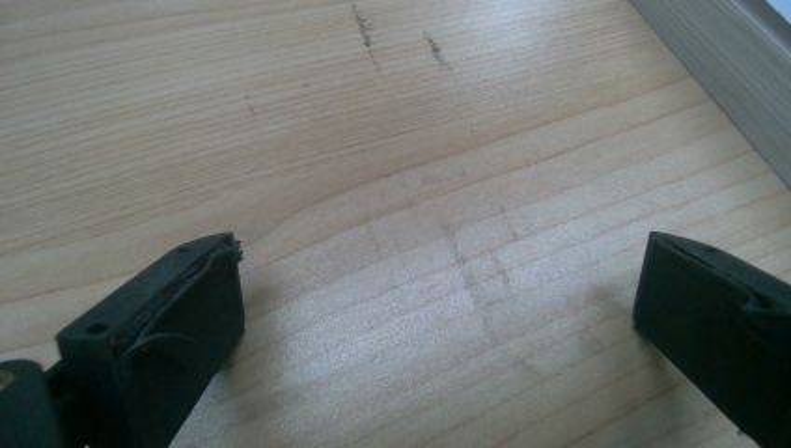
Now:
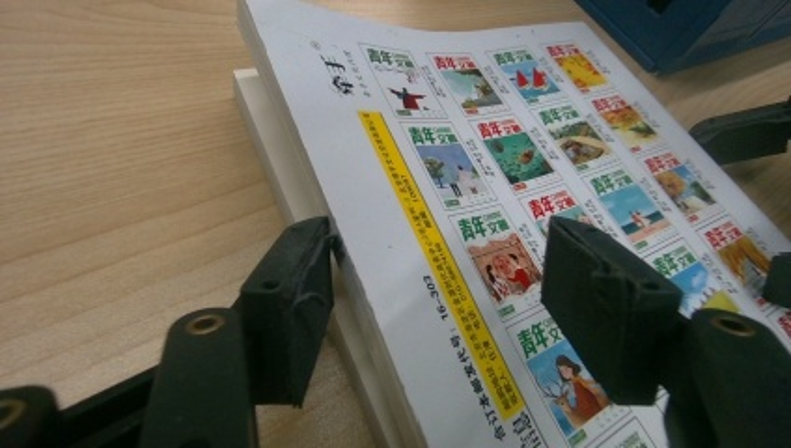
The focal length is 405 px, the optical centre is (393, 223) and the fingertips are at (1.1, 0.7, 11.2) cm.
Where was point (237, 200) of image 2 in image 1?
[670, 95]
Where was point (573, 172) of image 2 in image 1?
out of view
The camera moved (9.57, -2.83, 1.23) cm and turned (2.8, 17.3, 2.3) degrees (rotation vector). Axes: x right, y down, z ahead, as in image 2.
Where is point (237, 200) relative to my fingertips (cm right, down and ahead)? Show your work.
In image 1: (670, 95)
Lens distortion: small
Corrected for the turn = (670, 95) rotated by (-2.8, -17.3, -2.3) degrees = (511, 125)
Shift in x = 511 - 237 = 274 px
Pixels from centre = 511 - 393 = 118 px
Depth = (focal length * move right - pixels from centre * move ahead) / shift = (405 * 9.57 - 118 * 1.23) / 274 = (3875.85 - 145.14) / 274 = 3730.71 / 274 = 13.6 cm
Right of the camera = (x - centre x) * depth / focal length = (237 - 393) * 13.6 / 405 = -5.2 cm
Down from the camera = (y - centre y) * depth / focal length = (200 - 223) * 13.6 / 405 = -0.8 cm
From the fingertips = (right, down, depth) - fingertips = (-5.2, -0.8, 13.6) - (1.1, 0.7, 11.2) = (-6.3, -1.5, 2.4) cm
Is that point where the fingertips would close? no
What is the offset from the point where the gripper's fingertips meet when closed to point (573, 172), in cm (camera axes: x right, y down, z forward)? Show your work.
In image 1: out of view, so can't triangulate
Depth by eye ≈ 15.4 cm
Right of the camera = (x - centre x) * depth / focal length = (573 - 393) * 15.4 / 405 = 6.8 cm
Down from the camera = (y - centre y) * depth / focal length = (172 - 223) * 15.4 / 405 = -1.9 cm
From the fingertips = (right, down, depth) - fingertips = (6.8, -1.9, 15.4) - (1.1, 0.7, 11.2) = (5.7, -2.6, 4.2) cm
Is that point where the fingertips would close? no
